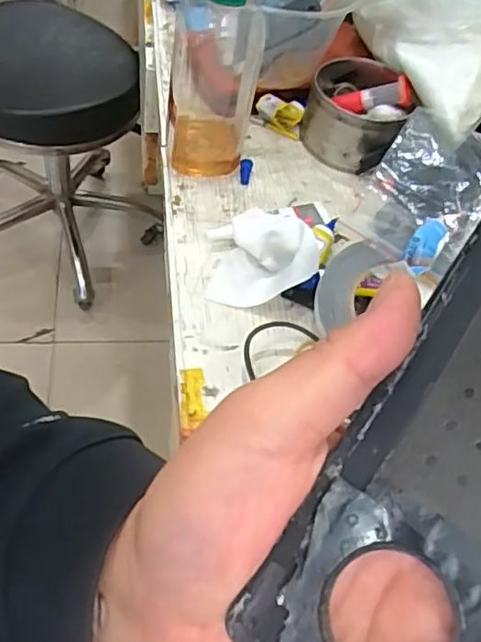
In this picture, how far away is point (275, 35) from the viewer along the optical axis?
1.816ft

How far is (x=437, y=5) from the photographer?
1.647 feet

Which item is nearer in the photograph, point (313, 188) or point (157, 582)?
point (157, 582)

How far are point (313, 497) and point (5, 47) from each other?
3.772ft

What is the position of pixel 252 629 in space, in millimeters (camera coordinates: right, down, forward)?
(3, 87, 184)

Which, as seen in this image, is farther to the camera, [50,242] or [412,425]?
[50,242]

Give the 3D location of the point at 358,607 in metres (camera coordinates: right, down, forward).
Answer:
(0.035, 0.084, 0.193)

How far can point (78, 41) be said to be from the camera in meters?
1.133

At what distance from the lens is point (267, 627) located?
184mm

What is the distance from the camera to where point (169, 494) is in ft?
0.602

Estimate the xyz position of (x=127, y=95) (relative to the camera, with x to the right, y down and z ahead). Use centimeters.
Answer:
(-19.0, -37.9, 105.7)

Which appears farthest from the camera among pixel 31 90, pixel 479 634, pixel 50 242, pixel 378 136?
pixel 50 242

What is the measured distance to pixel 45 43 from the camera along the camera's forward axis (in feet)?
3.656

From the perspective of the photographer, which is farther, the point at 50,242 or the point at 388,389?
the point at 50,242

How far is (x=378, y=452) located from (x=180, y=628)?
2.97 inches

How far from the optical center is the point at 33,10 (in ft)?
3.604

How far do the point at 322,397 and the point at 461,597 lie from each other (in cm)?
6.5

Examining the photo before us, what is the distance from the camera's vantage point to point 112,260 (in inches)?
58.73

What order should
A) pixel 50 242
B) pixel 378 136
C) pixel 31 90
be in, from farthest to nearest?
1. pixel 50 242
2. pixel 31 90
3. pixel 378 136

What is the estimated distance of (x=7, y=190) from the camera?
5.047 ft

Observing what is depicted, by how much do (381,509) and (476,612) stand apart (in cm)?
3.5

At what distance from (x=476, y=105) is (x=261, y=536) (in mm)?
465

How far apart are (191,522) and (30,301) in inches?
53.79
